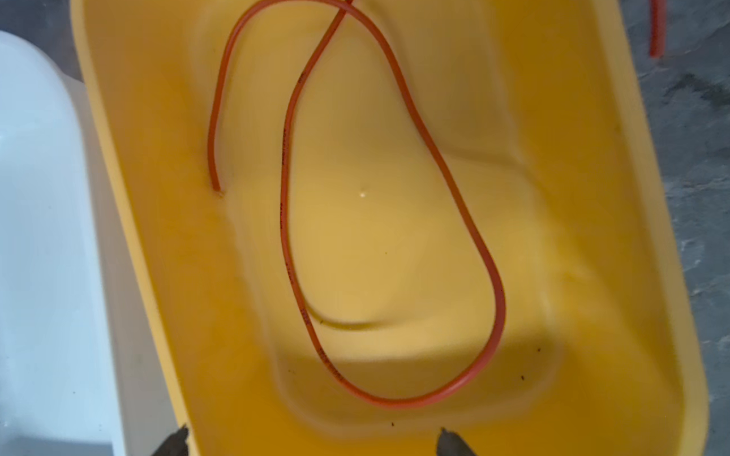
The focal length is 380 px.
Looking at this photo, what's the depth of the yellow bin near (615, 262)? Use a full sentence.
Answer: Along the camera's viewing axis, the yellow bin near (615, 262) is 133 millimetres out.
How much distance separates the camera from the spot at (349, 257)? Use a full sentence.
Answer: The scene depth at the spot at (349, 257) is 185 millimetres.
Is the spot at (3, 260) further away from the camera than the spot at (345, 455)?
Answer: yep
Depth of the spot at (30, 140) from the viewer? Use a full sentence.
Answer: The distance between the camera and the spot at (30, 140) comes out to 199 millimetres.
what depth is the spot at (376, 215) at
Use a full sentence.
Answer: From the viewpoint of this photo, the spot at (376, 215) is 183 millimetres away.
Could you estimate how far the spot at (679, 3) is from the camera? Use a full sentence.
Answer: The camera is separated from the spot at (679, 3) by 169 millimetres.
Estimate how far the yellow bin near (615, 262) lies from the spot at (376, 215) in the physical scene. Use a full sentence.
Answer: A string stretched from the spot at (376, 215) to the yellow bin near (615, 262) would measure 90 millimetres.
